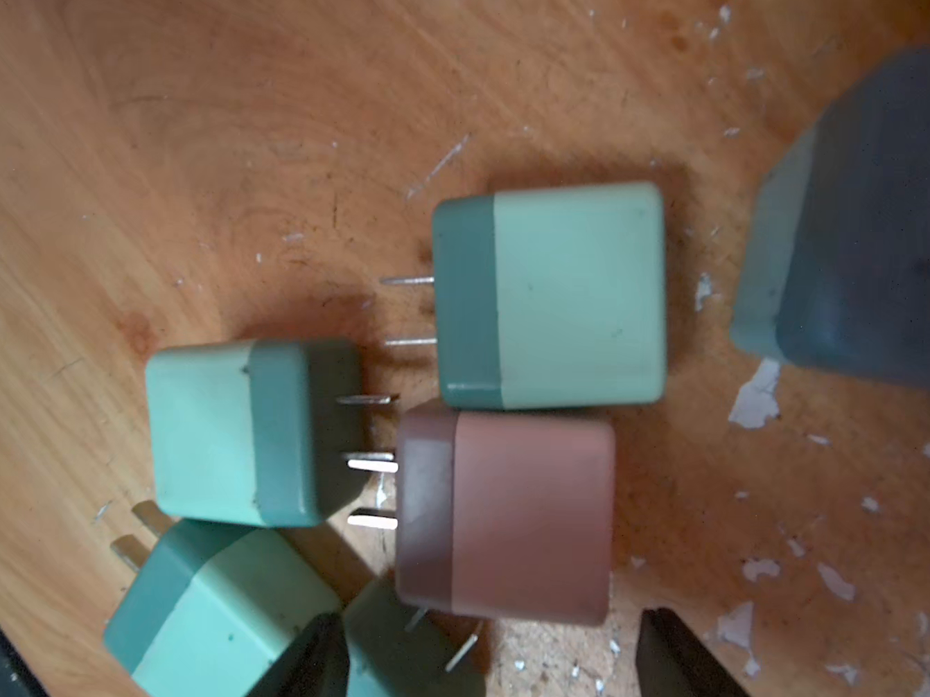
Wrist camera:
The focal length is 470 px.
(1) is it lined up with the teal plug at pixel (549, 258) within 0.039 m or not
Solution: no
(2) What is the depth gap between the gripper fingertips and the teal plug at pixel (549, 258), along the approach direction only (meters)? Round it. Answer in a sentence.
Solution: Counting only the direction the gripper points, the teal plug at pixel (549, 258) is ahead of the jaw tips by 0.03 m.
